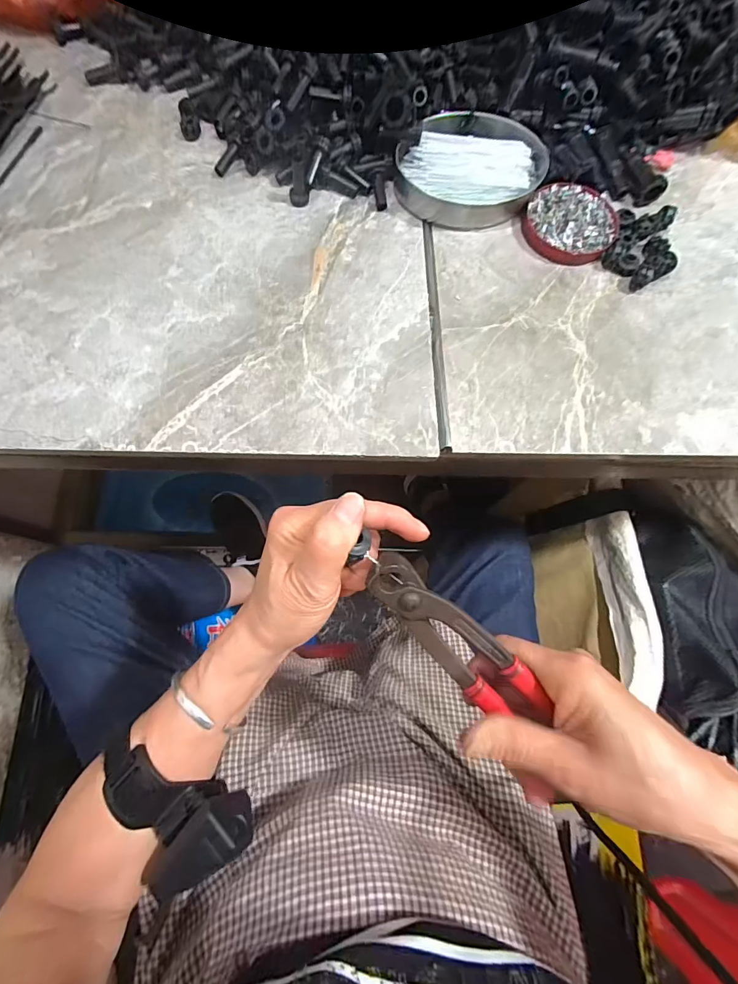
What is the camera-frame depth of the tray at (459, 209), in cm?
39.3
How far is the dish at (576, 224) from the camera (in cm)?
38.2
